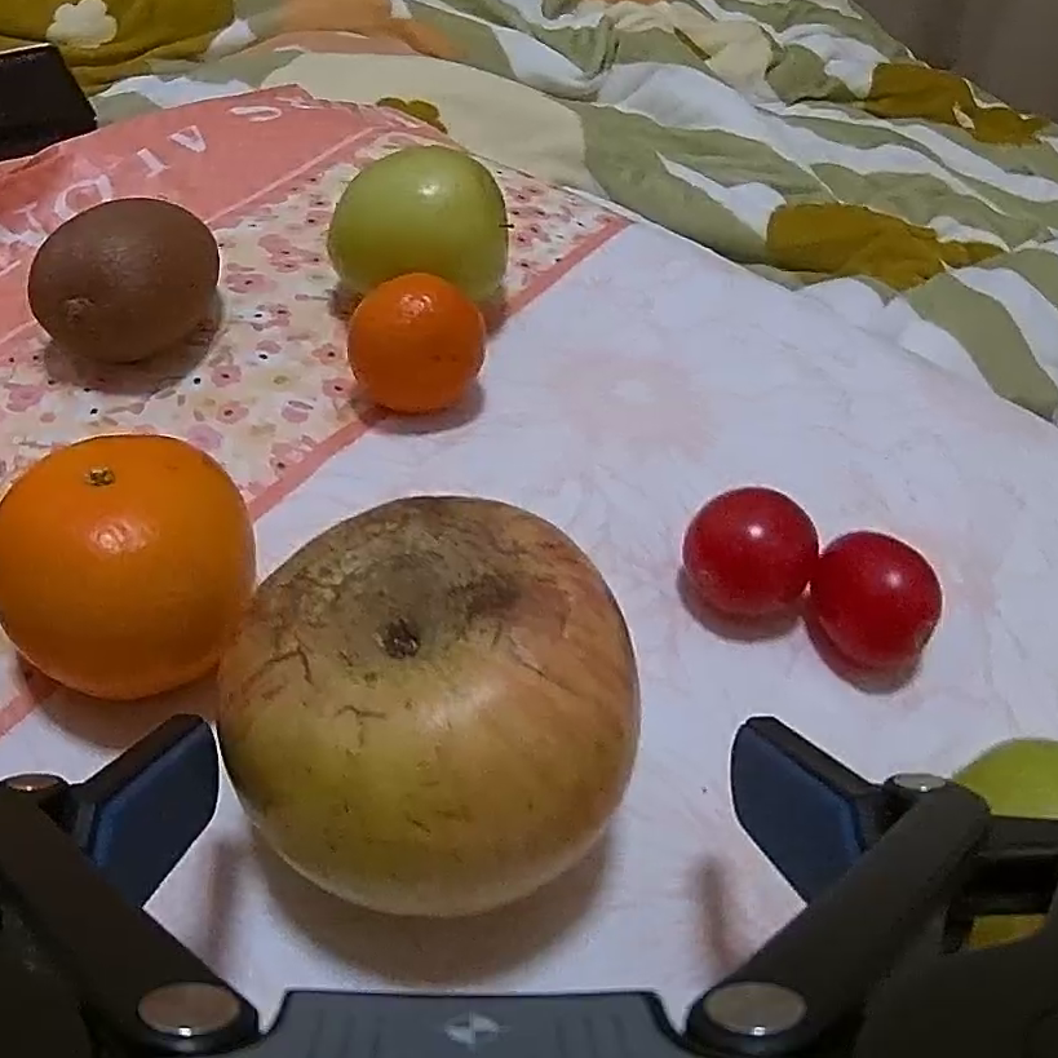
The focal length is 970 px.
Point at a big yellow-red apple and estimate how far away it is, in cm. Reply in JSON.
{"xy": [430, 702], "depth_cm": 13.5}
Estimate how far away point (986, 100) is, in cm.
106.9
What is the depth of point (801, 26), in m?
1.02
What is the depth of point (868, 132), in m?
0.85
